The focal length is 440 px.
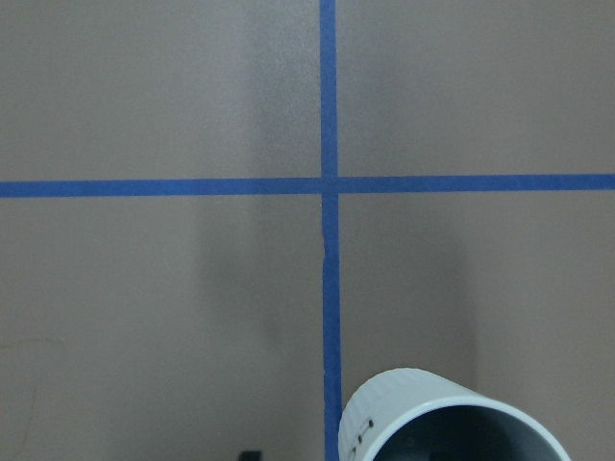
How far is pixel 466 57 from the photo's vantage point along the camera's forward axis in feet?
0.914

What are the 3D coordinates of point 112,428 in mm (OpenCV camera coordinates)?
(-110, 112, 248)

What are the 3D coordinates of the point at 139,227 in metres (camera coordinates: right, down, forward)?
(-0.100, -0.001, 0.264)

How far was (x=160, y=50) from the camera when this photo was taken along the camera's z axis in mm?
278

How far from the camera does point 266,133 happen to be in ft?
0.892

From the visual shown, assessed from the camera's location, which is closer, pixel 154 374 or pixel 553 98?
pixel 154 374

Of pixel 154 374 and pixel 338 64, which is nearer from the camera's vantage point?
pixel 154 374

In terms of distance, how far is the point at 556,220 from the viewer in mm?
265

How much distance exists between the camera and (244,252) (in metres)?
0.262

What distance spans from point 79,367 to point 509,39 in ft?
1.071

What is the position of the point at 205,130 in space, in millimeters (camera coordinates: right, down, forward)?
(-63, -61, 272)

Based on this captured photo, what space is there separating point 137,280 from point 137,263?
10 millimetres

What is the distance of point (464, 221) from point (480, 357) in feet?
0.260

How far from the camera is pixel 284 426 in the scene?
24.8 cm

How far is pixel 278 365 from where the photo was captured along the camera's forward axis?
0.253m

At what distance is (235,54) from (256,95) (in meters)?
0.030

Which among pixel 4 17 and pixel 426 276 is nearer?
pixel 426 276

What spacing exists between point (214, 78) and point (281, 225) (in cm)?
10.1

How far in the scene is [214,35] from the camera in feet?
0.917

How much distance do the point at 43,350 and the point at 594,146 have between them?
0.349m

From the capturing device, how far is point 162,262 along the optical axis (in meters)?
0.261
